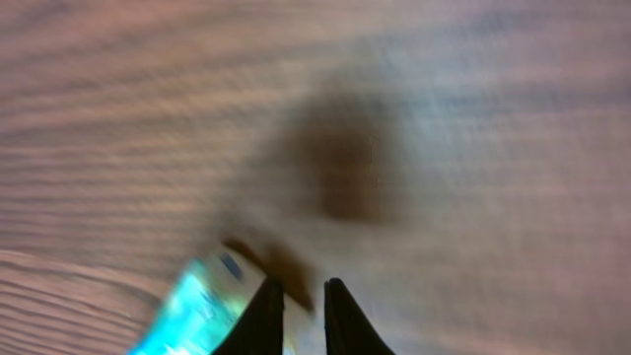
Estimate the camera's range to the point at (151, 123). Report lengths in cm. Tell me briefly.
13.8 cm from the camera.

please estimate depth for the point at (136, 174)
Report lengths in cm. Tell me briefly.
It's roughly 14.1 cm from the lens.

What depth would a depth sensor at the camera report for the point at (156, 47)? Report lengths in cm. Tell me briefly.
Maybe 13.4 cm.

